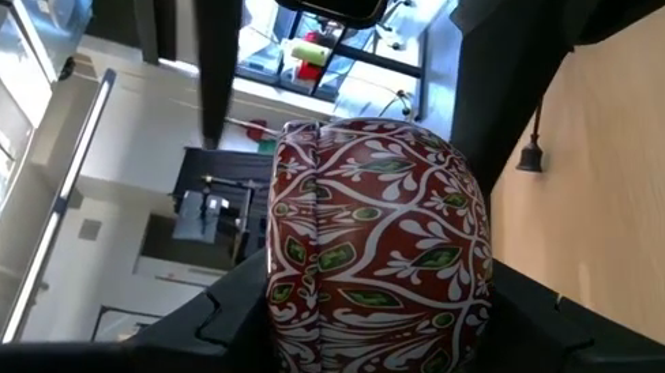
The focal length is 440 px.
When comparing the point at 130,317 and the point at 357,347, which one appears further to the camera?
the point at 130,317

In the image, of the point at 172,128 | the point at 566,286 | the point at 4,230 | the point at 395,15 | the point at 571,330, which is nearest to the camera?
the point at 571,330

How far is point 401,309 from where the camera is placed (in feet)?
0.234

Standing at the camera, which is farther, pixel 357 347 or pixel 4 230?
pixel 4 230

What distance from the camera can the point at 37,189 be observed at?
142.04 inches

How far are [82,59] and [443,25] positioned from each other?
341.9 cm

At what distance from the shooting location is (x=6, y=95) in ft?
9.725

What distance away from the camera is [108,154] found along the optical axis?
4271 millimetres

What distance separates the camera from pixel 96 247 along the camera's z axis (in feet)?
13.149

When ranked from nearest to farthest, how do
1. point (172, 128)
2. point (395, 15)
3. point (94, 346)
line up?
point (94, 346) → point (395, 15) → point (172, 128)

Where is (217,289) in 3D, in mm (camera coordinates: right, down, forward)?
(-20, 18, 76)

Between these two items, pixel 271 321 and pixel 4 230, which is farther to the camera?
pixel 4 230

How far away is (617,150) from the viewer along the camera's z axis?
26.8 centimetres

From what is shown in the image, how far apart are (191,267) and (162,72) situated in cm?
219.3

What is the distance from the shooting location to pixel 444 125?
274.7 centimetres

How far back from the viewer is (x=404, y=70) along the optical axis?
129.11 inches

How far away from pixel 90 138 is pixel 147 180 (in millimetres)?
738

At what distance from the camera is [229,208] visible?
3.762m

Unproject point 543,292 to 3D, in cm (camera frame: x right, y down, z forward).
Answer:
(3.6, 1.8, 7.6)

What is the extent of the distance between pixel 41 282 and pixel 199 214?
1.316m

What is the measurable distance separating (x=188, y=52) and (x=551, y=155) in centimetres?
477.9

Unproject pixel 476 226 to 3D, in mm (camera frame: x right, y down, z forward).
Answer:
(25, 7, 78)

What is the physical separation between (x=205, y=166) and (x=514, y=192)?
4368 mm
